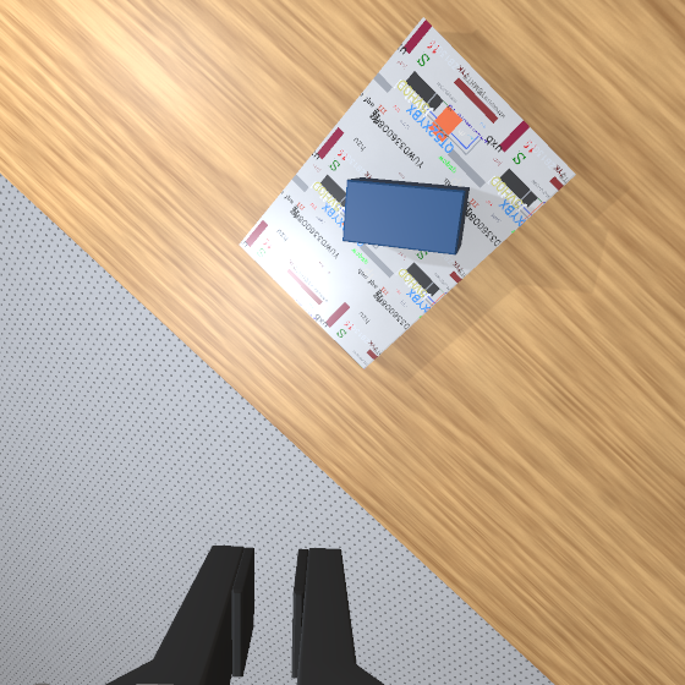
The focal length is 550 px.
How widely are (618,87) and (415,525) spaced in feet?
1.205

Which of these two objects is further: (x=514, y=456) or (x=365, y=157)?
(x=514, y=456)

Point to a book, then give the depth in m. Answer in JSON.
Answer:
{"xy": [409, 142], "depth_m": 0.361}

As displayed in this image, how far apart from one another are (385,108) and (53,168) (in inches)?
11.89

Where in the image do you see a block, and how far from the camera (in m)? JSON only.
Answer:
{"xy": [405, 214], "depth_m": 0.336}

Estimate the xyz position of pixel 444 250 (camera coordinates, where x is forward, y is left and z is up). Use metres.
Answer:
(0.336, -0.063, 0.057)

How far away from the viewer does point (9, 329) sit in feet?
5.112

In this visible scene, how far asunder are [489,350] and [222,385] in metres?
1.088

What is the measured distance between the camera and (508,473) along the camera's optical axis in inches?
17.51

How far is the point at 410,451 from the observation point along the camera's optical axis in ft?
1.521

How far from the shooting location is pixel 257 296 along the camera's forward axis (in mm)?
458

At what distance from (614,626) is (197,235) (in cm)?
47.9

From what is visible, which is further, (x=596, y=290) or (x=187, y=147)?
(x=187, y=147)

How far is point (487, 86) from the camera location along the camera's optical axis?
33.8cm

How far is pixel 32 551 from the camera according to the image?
6.027ft

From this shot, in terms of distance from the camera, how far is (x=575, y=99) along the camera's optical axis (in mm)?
351

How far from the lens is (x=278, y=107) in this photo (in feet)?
1.328

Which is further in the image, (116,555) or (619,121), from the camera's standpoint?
(116,555)

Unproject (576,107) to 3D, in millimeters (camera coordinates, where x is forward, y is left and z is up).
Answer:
(352, -150, 151)
